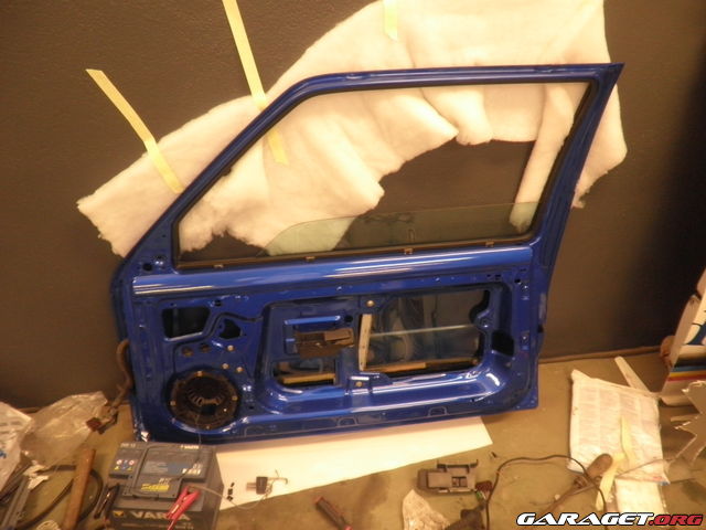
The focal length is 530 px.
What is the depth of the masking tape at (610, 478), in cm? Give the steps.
Edges: (617, 455), (600, 511)
Actual size ≈ 16.6 cm
Apparent size = √((617 - 600)² + (511 - 455)²) = 59 px
Distance from the camera = focal length × actual size / apparent size = 530 × 16.6 / 59 = 149.1 cm
